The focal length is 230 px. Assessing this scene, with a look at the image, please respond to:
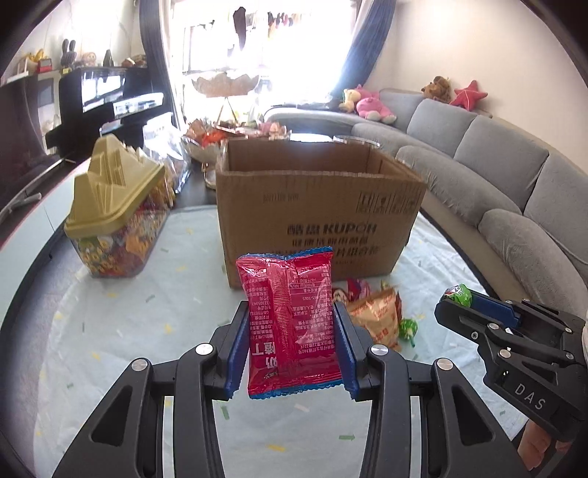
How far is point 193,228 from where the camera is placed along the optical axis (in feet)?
1.206

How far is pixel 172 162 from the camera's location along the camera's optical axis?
47.7 cm

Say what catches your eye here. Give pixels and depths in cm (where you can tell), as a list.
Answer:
- red snack packet [290,313]: 10.1 cm
- lollipop [458,296]: 12.1 cm
- open cardboard box [316,213]: 21.9 cm
- grey sofa [515,191]
- gold lid [118,217]: 21.9 cm

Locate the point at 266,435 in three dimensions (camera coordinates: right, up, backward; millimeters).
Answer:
(-21, -164, -148)

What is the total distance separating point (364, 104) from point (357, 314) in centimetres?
247.2

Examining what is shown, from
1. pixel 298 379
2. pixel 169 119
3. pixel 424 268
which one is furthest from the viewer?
pixel 169 119

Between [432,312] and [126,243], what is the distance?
43.3cm

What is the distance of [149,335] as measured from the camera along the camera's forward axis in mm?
210

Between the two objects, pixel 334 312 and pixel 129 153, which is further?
pixel 129 153

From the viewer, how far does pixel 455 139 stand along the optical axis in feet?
4.018

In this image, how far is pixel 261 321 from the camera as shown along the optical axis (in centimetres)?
9.9

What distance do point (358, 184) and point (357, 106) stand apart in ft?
8.072

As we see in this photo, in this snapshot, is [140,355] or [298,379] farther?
[140,355]

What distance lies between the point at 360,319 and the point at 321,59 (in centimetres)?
404.2

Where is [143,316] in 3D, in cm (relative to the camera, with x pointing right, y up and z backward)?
(-18.1, -8.2, -22.7)

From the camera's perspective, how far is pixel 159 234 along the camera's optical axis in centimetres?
34.9

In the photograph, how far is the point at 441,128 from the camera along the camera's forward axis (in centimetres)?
134.0

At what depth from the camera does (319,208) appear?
21.5 centimetres
